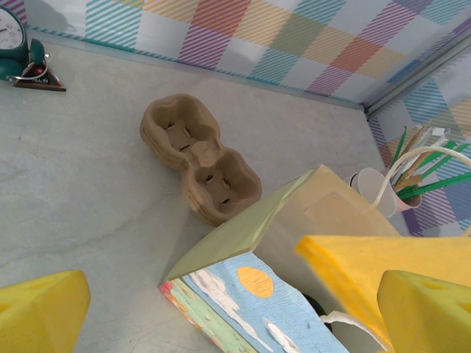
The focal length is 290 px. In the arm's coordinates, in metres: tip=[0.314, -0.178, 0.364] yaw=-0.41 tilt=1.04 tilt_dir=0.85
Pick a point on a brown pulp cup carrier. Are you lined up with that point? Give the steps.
Brown pulp cup carrier: pixel (180, 132)
Going straight down, the gripper lands at: (108, 324)
Gap right in the picture ≈ 0.054 m
Gap up in the picture ≈ 0.285 m
Picture right, in the arm's axes = (cos(yaw), sin(yaw)) = (cos(-0.41), sin(-0.41)) = (0.917, -0.399)
Picture up, in the arm's axes = (-sin(yaw), cos(yaw)) = (0.399, 0.917)
Move = gap right × picture right + gap up × picture up = 0.054 × (0.917, -0.399) + 0.285 × (0.399, 0.917) = (0.163, 0.240) m
Target = tip + move = (0.314, -0.178) + (0.163, 0.240) = (0.477, 0.062) m
Distance to move = √(0.163² + 0.240²) = 0.290 m
Lined up (within 0.02 m)? 0.290 ≥ 0.02, so no
